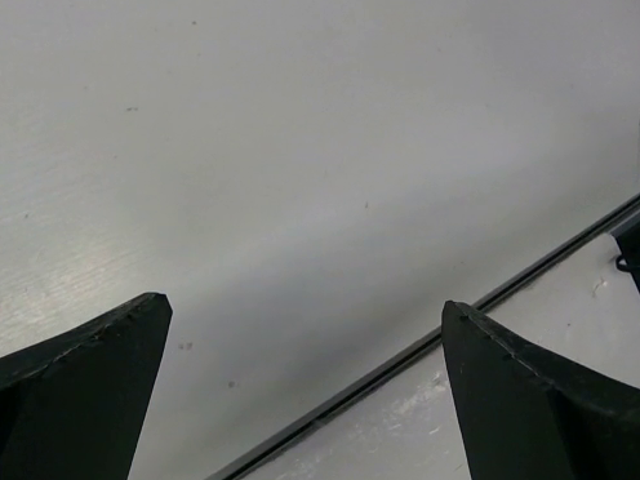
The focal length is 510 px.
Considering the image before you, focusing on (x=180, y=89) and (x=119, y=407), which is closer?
(x=119, y=407)

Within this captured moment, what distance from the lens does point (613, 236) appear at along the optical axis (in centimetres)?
45.2

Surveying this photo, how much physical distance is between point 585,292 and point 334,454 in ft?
0.851

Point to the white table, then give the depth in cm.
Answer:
[297, 132], 37.3 cm

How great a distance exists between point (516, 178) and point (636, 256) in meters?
0.140

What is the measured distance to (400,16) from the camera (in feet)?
1.354

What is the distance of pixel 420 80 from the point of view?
1.351 ft

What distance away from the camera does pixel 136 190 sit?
0.332 metres

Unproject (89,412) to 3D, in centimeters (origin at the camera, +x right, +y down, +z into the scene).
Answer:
(-4.7, 3.5, 10.1)

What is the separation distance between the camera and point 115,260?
32.3cm

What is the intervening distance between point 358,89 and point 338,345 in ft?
0.637

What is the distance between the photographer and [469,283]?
1.333 ft

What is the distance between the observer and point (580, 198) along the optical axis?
1.488 feet

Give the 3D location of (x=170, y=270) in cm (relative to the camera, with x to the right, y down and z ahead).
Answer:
(-9.8, 2.0, 33.3)

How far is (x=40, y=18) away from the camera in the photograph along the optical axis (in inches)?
12.77

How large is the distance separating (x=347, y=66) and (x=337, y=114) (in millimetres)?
40

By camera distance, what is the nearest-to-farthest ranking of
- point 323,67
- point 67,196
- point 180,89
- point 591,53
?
point 67,196 → point 180,89 → point 323,67 → point 591,53
